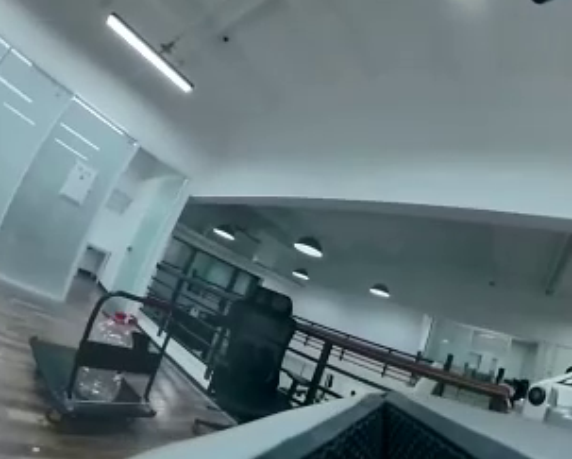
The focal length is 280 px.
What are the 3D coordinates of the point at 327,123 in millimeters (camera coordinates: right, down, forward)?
(406, -1142, 2998)

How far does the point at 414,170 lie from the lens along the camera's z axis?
2.038 meters

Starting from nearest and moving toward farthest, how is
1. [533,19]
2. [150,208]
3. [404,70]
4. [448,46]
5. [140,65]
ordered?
[533,19]
[448,46]
[404,70]
[140,65]
[150,208]

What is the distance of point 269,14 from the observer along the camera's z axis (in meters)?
2.697

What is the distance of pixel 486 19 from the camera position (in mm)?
1607

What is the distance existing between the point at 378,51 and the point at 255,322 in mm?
2618

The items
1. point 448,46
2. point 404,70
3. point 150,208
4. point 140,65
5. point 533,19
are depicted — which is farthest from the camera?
point 150,208

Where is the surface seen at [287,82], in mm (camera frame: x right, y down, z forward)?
(-45, -1780, 3366)

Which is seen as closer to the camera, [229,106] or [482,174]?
[482,174]

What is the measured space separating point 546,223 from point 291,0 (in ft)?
9.668

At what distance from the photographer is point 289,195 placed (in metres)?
2.891

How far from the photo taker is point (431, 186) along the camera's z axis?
6.181ft

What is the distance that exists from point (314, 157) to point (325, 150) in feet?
0.467

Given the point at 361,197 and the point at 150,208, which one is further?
the point at 150,208

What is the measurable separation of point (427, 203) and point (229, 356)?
5.621 ft

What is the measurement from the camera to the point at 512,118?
164.8 centimetres

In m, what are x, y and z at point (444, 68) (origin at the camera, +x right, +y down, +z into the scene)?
(1.342, -1.524, 2.168)

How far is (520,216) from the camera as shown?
137.9 centimetres

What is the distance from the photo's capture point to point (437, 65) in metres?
2.186

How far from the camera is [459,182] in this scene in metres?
1.743

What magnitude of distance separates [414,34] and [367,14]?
46.4cm

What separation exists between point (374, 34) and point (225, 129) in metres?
2.870

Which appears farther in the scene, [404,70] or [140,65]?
[140,65]
